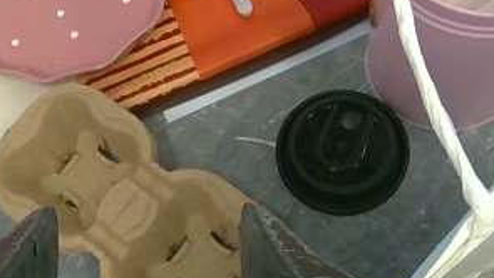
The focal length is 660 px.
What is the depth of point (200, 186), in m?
0.417
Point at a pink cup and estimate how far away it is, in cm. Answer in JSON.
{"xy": [483, 56], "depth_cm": 34.2}
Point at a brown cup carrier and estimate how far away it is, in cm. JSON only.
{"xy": [158, 226], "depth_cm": 42.3}
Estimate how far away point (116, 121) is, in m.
0.445
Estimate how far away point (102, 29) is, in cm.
52.4
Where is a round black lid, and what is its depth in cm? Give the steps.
Location: (340, 144)
Edge pixels: (277, 153), (407, 153)
Span in pixels = 407 − 277 = 130 px
Physical span ≈ 8.6 cm
Depth = focal length × physical span ÷ span in pixels = 660 × 8.6 ÷ 130 = 43.7 cm
